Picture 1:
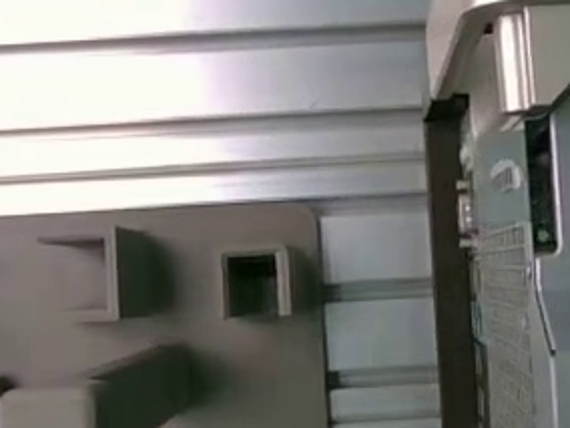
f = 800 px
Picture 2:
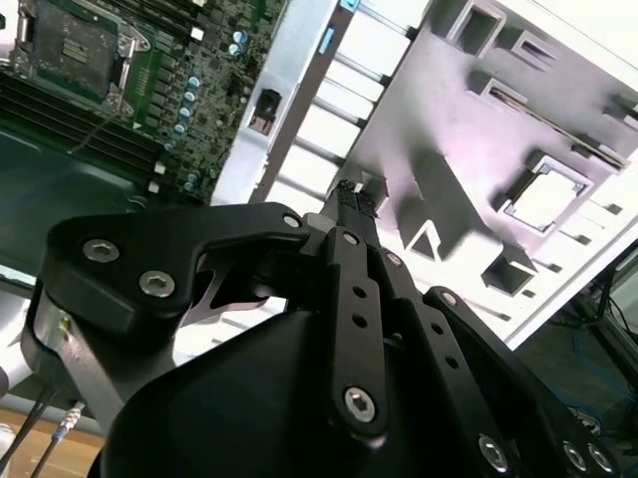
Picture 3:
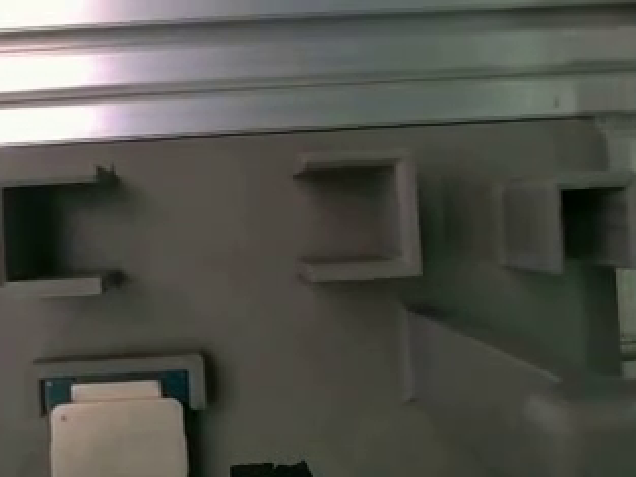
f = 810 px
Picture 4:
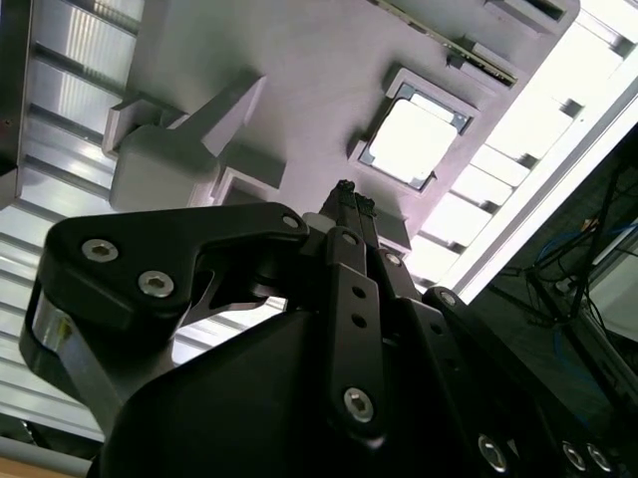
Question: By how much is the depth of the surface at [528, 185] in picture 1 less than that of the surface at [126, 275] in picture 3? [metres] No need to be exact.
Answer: 0.06m

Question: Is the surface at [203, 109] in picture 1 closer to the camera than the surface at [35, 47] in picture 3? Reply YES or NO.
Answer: NO

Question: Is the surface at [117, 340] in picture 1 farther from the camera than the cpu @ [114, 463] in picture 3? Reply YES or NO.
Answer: YES

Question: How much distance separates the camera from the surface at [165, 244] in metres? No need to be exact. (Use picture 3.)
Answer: 0.27m

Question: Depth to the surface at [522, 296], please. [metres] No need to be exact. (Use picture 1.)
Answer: 0.22m

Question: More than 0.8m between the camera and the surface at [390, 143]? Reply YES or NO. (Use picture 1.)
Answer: NO

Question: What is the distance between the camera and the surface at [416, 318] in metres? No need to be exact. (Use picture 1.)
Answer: 0.36m

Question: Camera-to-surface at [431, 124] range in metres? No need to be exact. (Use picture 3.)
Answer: 0.29m

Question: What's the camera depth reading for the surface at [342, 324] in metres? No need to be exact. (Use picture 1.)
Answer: 0.36m

